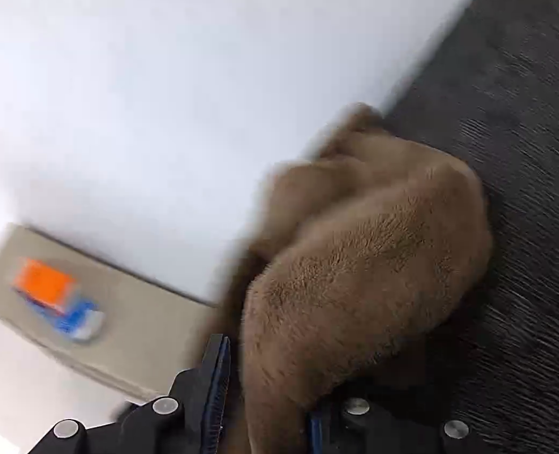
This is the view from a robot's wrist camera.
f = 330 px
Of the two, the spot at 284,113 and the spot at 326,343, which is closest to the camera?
spot at 326,343

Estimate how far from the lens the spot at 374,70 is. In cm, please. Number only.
51.6

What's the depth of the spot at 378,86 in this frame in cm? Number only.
53.6

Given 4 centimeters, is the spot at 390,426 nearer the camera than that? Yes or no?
No.

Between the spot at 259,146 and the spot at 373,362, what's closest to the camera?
spot at 373,362

